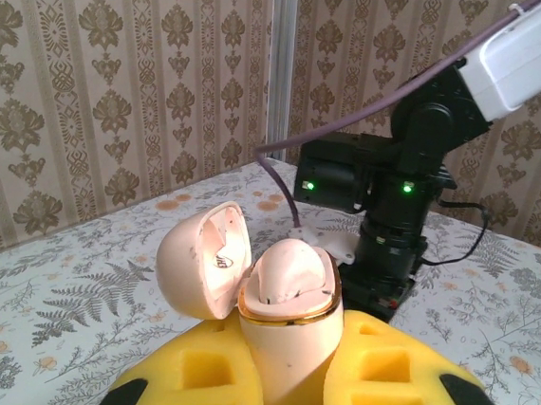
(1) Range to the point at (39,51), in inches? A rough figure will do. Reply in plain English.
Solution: Relative to the camera, the point at (39,51) sits at a depth of 20 in.
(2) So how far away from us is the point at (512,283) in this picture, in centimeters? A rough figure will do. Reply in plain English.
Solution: In camera coordinates, the point at (512,283) has a depth of 52 cm.
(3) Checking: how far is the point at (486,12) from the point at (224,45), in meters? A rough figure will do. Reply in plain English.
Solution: The distance from the point at (486,12) to the point at (224,45) is 0.49 m.
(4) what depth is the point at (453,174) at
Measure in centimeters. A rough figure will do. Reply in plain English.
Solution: Relative to the camera, the point at (453,174) sits at a depth of 73 cm.
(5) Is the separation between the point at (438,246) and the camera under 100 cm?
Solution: yep
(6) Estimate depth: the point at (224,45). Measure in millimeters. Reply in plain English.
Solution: The point at (224,45) lies at roughly 765 mm from the camera.
